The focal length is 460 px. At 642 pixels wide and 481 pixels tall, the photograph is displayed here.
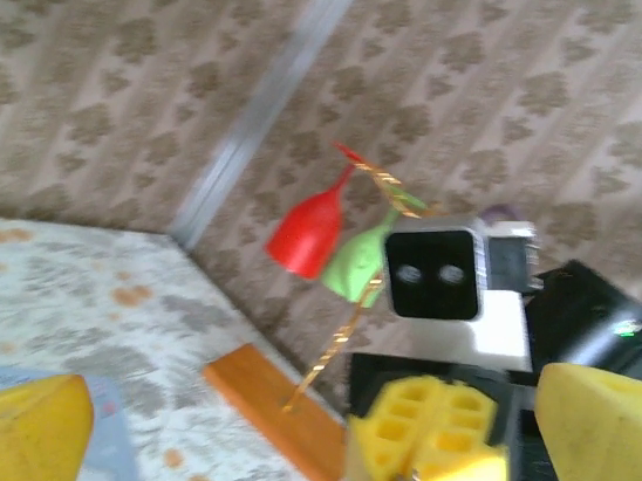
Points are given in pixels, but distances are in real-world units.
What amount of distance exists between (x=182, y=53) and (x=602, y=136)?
24.29 inches

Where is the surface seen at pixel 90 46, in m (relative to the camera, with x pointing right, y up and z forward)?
(-0.295, 0.249, 0.561)

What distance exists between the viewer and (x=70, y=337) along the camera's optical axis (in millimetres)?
493

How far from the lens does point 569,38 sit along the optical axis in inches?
25.94

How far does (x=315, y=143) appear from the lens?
2.696 feet

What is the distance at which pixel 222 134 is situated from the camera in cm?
84.8

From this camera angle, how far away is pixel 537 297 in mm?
261

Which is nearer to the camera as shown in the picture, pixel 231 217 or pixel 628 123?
pixel 628 123

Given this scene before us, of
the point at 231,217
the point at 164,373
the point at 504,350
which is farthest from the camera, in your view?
the point at 231,217

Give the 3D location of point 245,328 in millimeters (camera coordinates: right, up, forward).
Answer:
(-126, -145, 760)

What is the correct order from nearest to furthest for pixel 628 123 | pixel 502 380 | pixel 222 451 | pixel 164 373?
pixel 502 380
pixel 222 451
pixel 164 373
pixel 628 123

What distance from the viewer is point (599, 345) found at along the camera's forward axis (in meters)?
0.24

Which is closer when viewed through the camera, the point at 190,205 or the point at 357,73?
the point at 357,73

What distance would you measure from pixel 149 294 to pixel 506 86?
0.62m

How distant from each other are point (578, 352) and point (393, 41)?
0.66m

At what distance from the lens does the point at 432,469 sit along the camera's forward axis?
0.434 ft

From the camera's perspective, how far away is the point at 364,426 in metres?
0.16

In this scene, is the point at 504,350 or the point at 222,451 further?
the point at 222,451

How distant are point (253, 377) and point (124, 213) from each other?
15.04 inches

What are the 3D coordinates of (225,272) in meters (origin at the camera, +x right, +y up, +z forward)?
(-0.187, -0.061, 0.887)

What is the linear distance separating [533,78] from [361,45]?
11.41 inches

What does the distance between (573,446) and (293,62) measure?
841mm

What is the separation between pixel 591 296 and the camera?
0.24m
